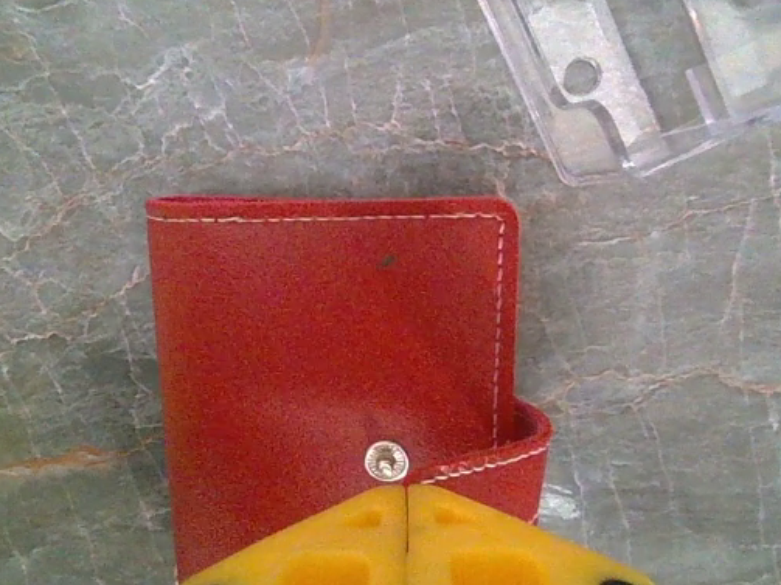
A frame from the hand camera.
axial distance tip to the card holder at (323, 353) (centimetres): 3.2
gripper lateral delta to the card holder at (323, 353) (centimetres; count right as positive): -1.7
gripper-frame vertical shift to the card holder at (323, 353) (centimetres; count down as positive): -0.9
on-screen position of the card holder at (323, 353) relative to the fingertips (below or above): above
